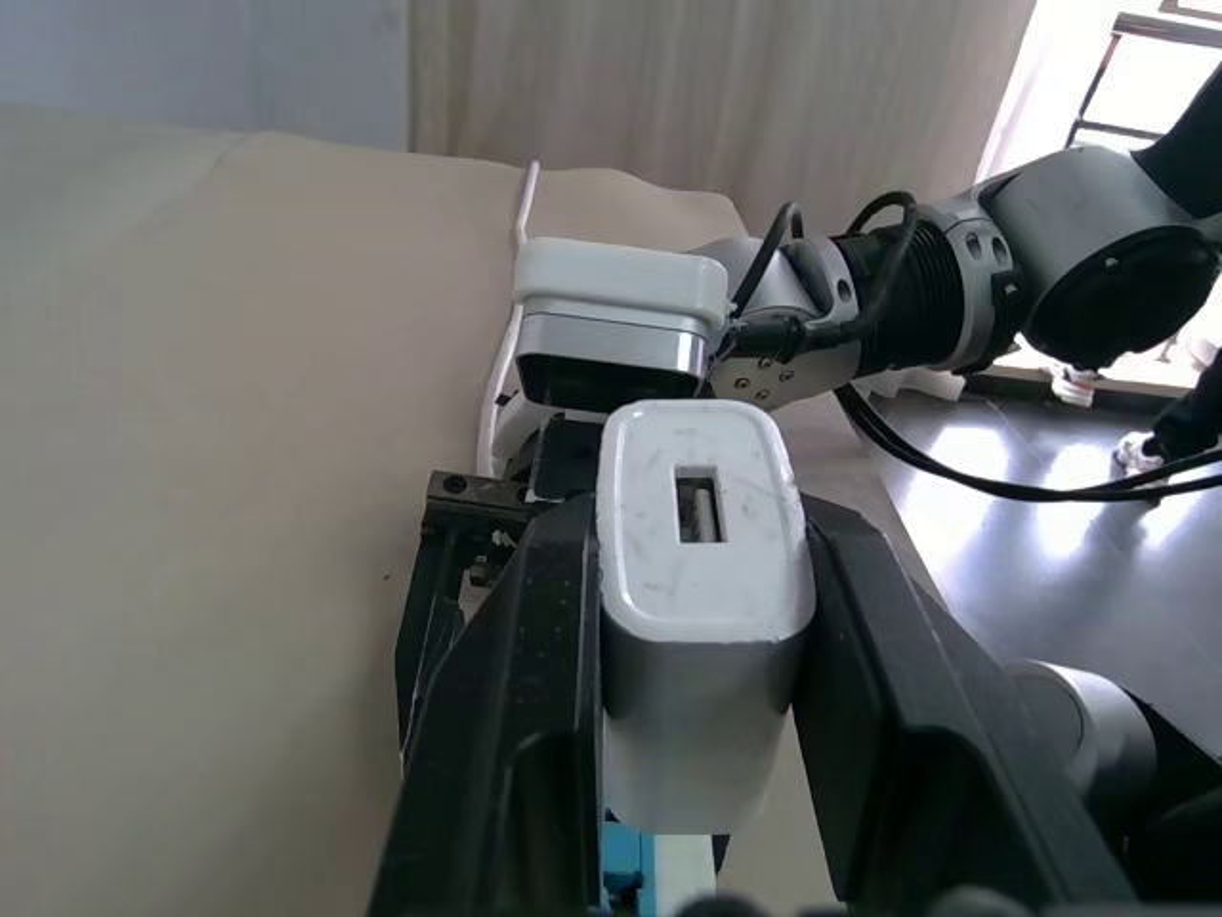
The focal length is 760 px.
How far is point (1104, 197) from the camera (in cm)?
27.2
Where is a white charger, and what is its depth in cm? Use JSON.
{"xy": [697, 554], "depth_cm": 8.0}
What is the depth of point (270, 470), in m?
0.288
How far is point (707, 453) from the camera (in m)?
0.090
